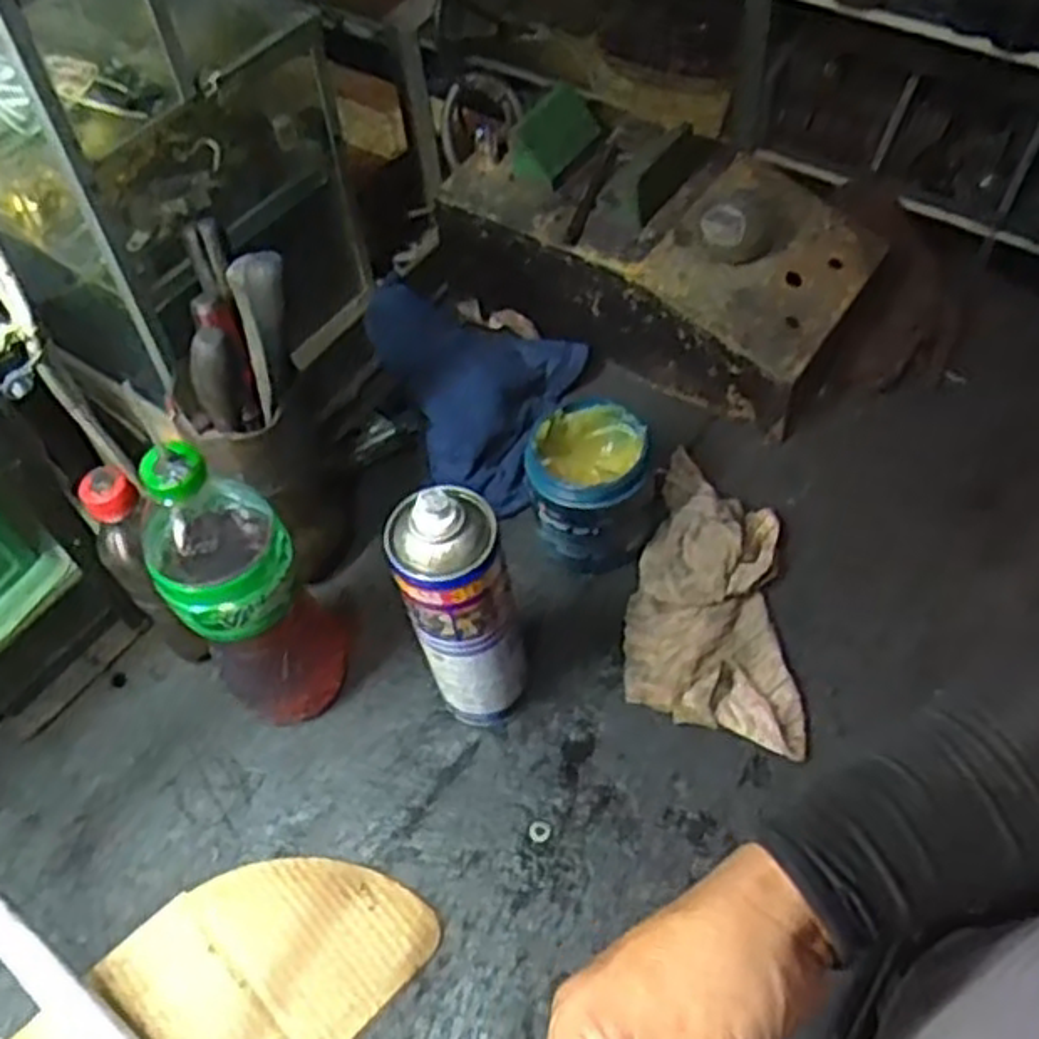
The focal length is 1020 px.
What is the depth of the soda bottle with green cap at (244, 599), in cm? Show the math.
Opposite edges: (151, 447), (319, 714)
Physical size ≈ 19.6 cm
Size in pixels = √((319 − 151)² + (714 − 447)²) = 315 px
Depth = focal length × physical size ÷ size in pixels = 1020 × 19.6 ÷ 315 = 63.5 cm
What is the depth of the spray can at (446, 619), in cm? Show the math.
Opposite edges: (429, 486), (482, 725)
Physical size ≈ 15.3 cm
Size in pixels = √((482 − 429)² + (725 − 486)²) = 245 px
Depth = focal length × physical size ÷ size in pixels = 1020 × 15.3 ÷ 245 = 63.7 cm
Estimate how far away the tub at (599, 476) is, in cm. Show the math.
Opposite edges: (591, 400), (591, 572)
Physical size ≈ 12.9 cm
Size in pixels = 572 − 400 = 172 px
Depth = focal length × physical size ÷ size in pixels = 1020 × 12.9 ÷ 172 = 76.5 cm
